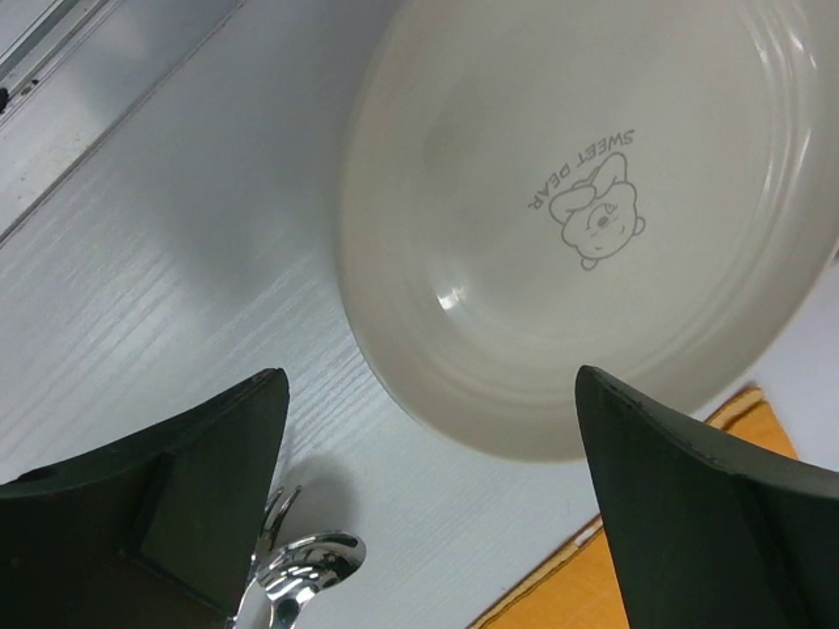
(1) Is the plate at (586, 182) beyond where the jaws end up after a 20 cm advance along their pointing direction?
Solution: nope
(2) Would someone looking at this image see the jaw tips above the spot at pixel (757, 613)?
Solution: yep
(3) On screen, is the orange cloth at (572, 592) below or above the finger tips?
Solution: below
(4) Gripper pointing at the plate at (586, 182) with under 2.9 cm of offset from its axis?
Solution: nope
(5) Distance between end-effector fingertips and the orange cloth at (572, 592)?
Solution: 21.2 cm
